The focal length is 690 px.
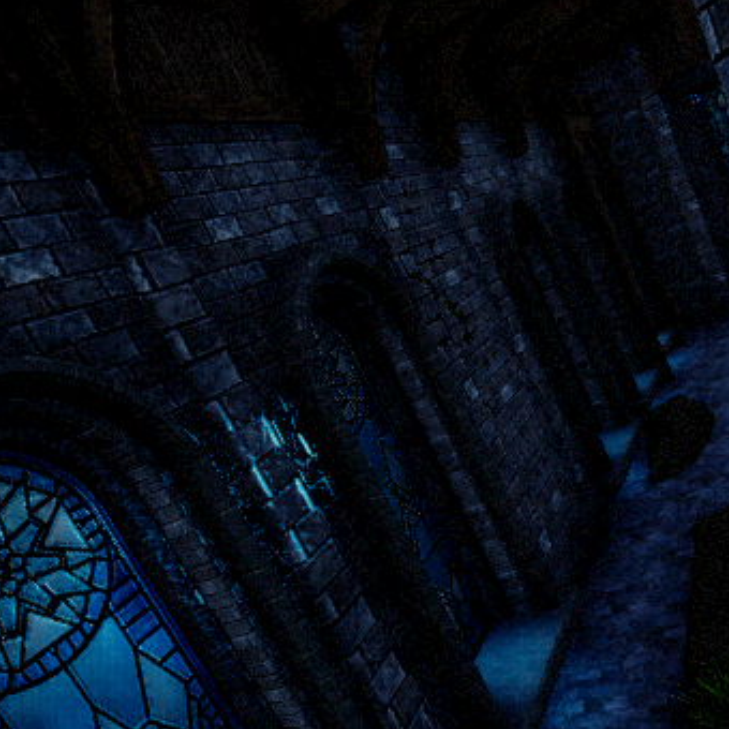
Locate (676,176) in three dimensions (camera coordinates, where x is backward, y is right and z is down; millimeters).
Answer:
(-16528, 7839, -4654)

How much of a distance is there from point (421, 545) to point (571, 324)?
5615 mm

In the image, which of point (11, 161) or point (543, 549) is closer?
point (11, 161)

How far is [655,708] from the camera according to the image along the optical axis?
5.48 m

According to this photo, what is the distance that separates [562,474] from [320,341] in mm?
4050

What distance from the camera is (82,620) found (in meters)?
3.88

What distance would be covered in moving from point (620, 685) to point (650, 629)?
81 centimetres

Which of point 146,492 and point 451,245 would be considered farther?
point 451,245

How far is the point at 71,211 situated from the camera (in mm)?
4324

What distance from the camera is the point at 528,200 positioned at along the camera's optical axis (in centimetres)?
1101

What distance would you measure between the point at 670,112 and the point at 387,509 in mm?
15383

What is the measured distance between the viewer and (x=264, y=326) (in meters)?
5.21

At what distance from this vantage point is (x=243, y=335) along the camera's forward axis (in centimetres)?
501

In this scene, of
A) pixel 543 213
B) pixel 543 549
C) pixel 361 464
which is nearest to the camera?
pixel 361 464

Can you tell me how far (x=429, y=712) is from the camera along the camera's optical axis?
4.95m

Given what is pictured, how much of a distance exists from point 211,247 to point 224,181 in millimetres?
655

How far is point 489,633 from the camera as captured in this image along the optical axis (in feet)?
22.1

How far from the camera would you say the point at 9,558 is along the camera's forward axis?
3.74m

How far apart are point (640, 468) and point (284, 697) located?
805 centimetres

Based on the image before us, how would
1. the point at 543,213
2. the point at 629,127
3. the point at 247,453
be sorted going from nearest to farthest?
the point at 247,453, the point at 543,213, the point at 629,127

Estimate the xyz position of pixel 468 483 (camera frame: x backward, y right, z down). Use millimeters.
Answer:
(-6576, 1047, 1183)

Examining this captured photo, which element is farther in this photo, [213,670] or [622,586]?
[622,586]

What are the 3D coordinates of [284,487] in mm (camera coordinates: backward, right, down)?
(-4678, -504, 843)
